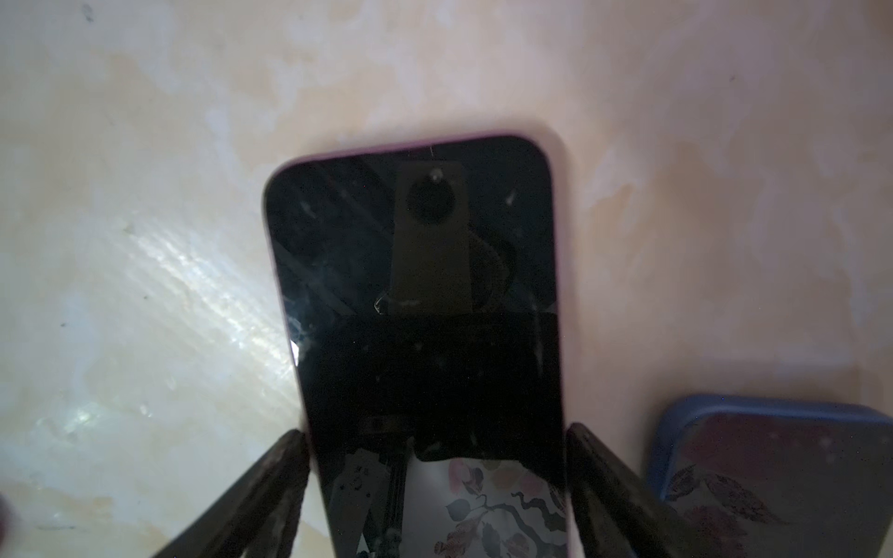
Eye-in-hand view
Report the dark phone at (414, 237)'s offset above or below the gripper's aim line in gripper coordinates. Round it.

It's 6 centimetres up.

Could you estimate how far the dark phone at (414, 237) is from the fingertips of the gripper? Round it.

6 centimetres from the fingertips.

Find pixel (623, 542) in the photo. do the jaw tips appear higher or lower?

The jaw tips are higher in the photo.

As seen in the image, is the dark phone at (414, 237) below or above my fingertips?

The dark phone at (414, 237) appears above the fingertips in the image.

